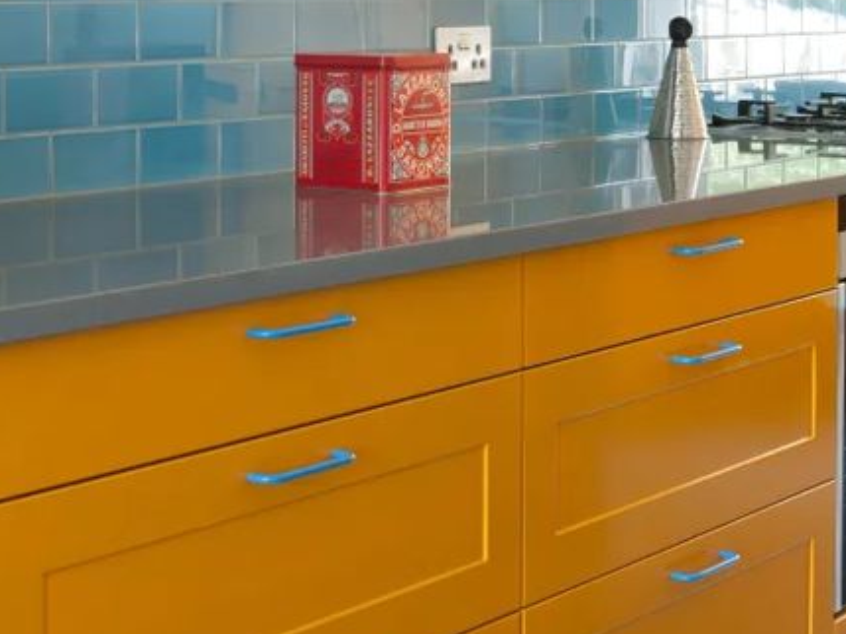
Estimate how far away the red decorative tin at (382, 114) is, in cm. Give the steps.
Edge pixels: (293, 123), (452, 123)
Real size ≈ 20.6 cm
Size in the image = 452 − 293 = 159 px
Focal length ≈ 2090 px
Distance from the camera = focal length × real size ÷ size in the image = 2090 × 20.6 ÷ 159 = 270.8 cm
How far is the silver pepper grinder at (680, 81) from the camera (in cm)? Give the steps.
Edge pixels: (678, 15), (678, 145)
Real size ≈ 21.9 cm
Size in the image = 145 − 15 = 130 px
Distance from the camera = focal length × real size ÷ size in the image = 2090 × 21.9 ÷ 130 = 352.1 cm
